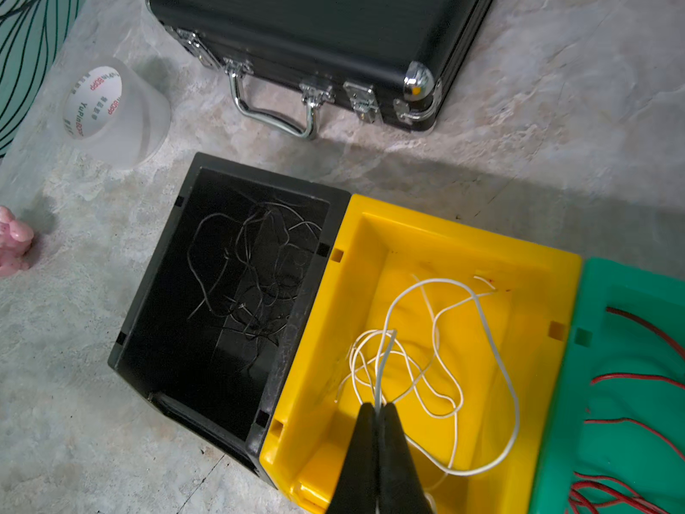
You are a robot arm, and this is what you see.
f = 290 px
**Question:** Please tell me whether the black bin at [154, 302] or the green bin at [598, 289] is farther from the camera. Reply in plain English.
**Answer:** I think the black bin.

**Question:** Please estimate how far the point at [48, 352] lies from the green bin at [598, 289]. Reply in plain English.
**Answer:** 47.7 centimetres

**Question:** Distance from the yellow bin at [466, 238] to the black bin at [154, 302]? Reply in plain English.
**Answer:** Around 19.3 centimetres.

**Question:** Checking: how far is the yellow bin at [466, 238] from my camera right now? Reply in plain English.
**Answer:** The camera is 13.9 centimetres from the yellow bin at [466, 238].

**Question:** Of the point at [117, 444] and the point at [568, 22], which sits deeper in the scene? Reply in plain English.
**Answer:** I'd go with the point at [117, 444].

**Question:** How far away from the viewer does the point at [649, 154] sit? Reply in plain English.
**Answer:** Looks like 17.9 centimetres.

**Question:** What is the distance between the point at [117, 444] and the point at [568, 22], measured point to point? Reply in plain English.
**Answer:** Best guess: 51.7 centimetres.

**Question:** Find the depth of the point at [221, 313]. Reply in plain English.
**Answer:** Its depth is about 24.4 centimetres.

